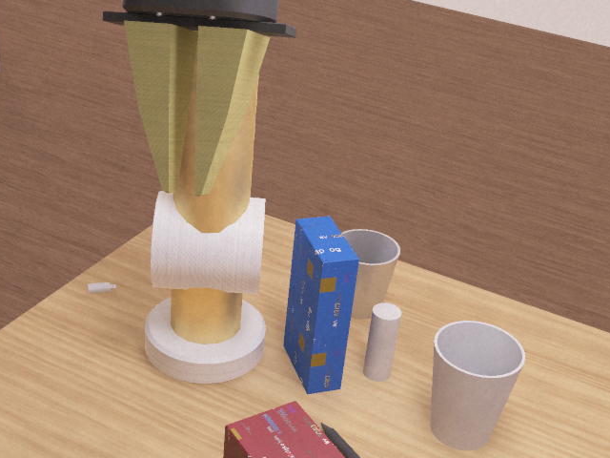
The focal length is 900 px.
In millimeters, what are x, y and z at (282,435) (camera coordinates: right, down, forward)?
(-15, 139, 611)

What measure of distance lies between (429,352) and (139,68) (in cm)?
61.9

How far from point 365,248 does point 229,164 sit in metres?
0.30

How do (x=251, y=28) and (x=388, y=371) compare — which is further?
(x=388, y=371)

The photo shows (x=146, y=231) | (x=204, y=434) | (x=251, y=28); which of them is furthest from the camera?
(x=146, y=231)

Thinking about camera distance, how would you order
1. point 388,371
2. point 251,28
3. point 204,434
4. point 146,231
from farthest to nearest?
point 146,231 > point 388,371 > point 204,434 > point 251,28

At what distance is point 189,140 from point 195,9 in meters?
0.35

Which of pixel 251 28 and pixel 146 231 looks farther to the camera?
pixel 146 231

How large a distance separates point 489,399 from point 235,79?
48.3cm

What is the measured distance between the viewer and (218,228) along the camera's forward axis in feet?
3.00

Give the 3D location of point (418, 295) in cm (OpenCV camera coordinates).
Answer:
(14.7, 8.6, 116.7)

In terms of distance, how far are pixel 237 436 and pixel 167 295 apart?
0.53 meters

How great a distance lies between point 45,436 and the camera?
89.4cm

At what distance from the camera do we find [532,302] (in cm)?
273.4

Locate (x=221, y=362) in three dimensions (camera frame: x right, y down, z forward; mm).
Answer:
(-89, 142, 967)

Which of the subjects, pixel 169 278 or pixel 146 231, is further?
pixel 146 231

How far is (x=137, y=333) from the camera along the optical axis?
41.21 inches

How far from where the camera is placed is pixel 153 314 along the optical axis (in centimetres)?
102.3

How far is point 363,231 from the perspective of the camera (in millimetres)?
1124

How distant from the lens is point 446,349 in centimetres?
94.0

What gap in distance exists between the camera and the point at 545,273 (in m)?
2.89

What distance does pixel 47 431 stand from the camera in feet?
2.95

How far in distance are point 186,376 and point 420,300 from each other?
1.112 ft
